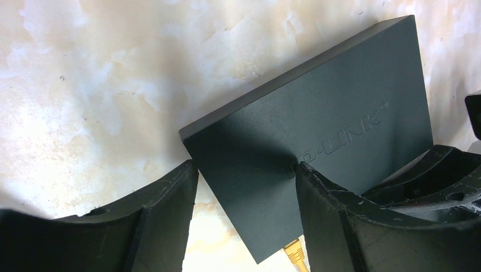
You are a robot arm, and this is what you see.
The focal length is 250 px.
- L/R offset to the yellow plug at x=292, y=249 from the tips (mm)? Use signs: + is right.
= +36
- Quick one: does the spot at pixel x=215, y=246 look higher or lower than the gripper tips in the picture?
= lower
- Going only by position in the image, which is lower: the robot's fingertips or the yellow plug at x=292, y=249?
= the yellow plug at x=292, y=249
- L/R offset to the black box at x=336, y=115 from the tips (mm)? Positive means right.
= +57
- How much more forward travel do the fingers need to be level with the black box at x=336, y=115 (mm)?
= 25
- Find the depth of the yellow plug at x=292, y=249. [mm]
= 180
